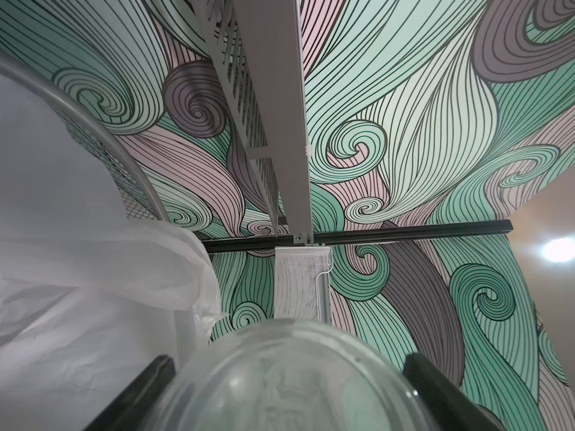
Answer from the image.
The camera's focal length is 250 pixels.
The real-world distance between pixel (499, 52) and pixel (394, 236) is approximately 49.1 centimeters.
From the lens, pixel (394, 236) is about 75.2 centimeters away.
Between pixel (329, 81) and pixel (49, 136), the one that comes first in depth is pixel (49, 136).
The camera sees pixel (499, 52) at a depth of 33.7 centimeters.
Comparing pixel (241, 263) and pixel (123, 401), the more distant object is pixel (241, 263).
